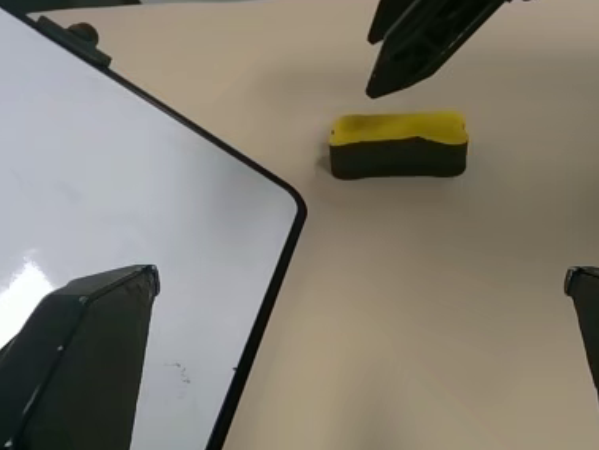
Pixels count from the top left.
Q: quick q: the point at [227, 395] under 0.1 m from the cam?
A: No.
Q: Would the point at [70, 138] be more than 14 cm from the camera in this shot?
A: Yes.
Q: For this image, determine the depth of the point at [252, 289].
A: Approx. 0.228 m.
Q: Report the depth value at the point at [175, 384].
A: Approx. 0.183 m.
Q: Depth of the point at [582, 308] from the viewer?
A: Approx. 0.098 m.
